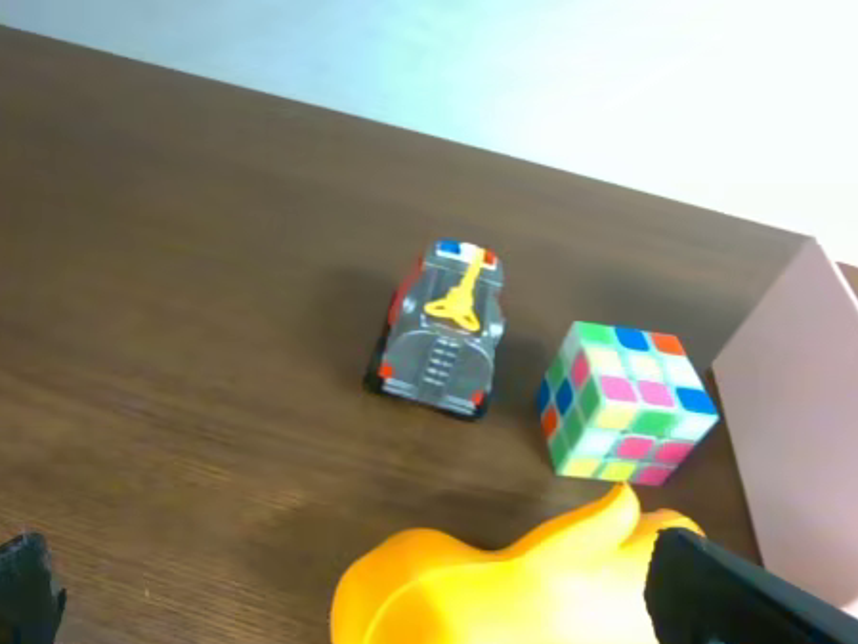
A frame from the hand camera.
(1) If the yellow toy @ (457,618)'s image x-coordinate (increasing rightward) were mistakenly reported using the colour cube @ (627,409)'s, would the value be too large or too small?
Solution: Too large
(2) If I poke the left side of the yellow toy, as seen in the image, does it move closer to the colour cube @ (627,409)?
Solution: Yes
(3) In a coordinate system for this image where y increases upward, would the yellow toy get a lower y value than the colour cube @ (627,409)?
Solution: Yes
